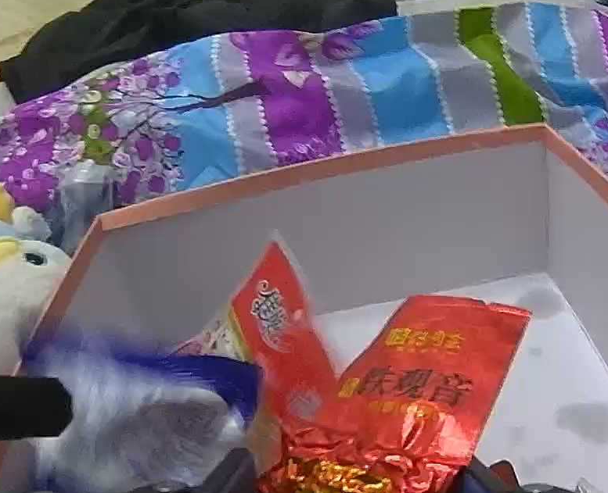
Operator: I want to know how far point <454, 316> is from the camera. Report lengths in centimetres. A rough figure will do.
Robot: 17 centimetres
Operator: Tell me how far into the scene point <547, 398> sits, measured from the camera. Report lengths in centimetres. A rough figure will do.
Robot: 31 centimetres
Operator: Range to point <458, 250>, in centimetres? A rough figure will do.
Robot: 40 centimetres
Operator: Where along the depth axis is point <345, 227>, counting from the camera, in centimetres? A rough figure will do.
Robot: 39 centimetres
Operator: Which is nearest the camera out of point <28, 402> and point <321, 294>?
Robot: point <28, 402>
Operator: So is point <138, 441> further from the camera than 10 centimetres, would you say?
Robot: yes
